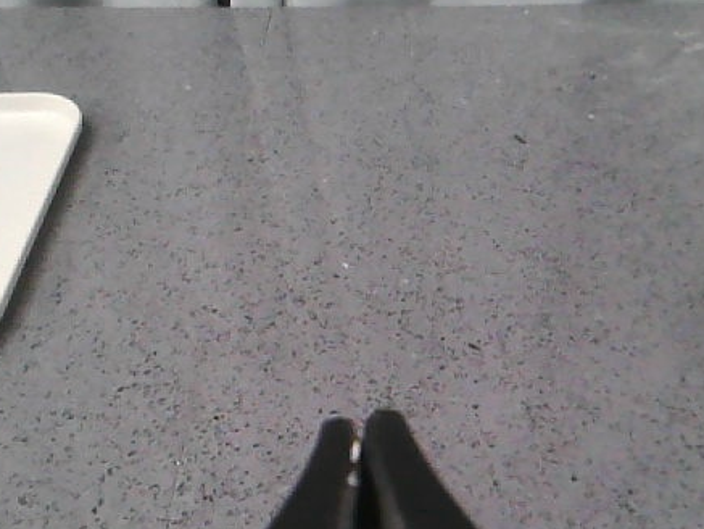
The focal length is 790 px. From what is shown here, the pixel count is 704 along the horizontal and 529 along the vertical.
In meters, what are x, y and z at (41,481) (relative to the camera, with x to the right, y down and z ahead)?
(-0.119, 0.083, 0.307)

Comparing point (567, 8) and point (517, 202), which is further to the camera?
point (567, 8)

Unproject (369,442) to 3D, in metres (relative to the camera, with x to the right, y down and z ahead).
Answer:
(0.002, 0.023, 0.102)

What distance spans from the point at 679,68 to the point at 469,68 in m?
0.142

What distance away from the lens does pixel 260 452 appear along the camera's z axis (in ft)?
1.037

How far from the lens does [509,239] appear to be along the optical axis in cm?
41.0

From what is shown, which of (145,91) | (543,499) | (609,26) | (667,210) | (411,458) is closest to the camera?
(411,458)

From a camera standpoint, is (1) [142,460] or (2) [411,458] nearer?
(2) [411,458]

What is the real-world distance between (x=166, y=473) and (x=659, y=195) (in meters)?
0.296

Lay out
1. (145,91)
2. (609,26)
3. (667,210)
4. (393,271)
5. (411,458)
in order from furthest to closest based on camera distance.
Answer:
(609,26) > (145,91) > (667,210) > (393,271) > (411,458)

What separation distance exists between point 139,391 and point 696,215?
0.976ft

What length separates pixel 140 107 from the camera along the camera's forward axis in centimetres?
50.7

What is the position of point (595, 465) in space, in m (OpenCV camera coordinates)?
(0.095, 0.078, 0.310)

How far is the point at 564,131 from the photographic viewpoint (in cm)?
48.4

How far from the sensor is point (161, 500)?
0.301 meters

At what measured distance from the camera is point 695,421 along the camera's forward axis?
0.325m

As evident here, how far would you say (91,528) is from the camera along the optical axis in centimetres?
29.3

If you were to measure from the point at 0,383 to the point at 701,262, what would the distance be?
0.333m

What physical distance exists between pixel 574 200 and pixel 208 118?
22.8 centimetres

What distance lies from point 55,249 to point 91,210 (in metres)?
0.033

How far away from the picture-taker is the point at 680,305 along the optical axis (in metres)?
0.374

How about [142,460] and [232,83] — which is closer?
[142,460]

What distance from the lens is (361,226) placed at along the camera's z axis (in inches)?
16.47
